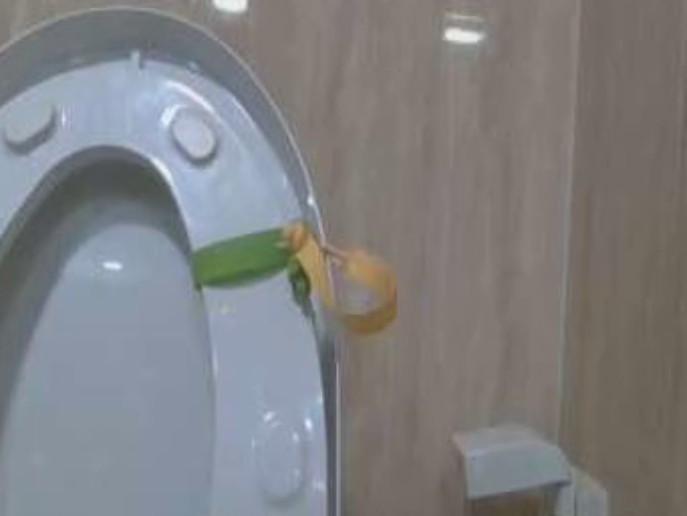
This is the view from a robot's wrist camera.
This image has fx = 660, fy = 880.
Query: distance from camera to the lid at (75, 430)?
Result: It's roughly 523 mm from the lens.
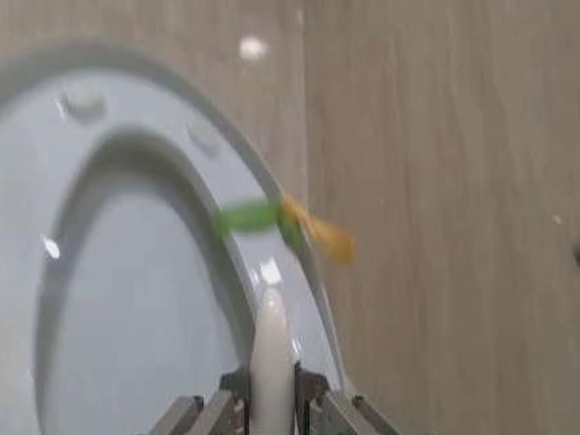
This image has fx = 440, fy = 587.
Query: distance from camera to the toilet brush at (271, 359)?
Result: It's roughly 189 mm from the lens.
